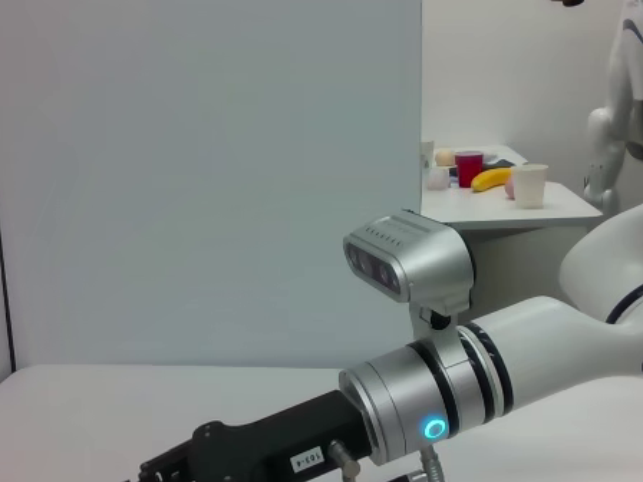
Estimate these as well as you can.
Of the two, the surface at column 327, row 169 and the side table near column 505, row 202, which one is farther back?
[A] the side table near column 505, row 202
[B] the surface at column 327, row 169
[A] the side table near column 505, row 202
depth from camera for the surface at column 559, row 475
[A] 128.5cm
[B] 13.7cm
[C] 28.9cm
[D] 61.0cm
[D] 61.0cm
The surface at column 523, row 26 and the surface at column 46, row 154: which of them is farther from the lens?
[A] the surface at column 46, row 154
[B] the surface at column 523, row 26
[B] the surface at column 523, row 26
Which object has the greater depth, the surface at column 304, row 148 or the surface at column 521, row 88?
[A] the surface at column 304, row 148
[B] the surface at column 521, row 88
[B] the surface at column 521, row 88
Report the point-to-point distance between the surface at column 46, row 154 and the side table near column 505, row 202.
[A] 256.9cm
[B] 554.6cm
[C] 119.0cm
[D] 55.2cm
[C] 119.0cm
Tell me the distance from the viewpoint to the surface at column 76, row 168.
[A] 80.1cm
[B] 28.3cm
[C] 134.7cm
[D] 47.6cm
[A] 80.1cm
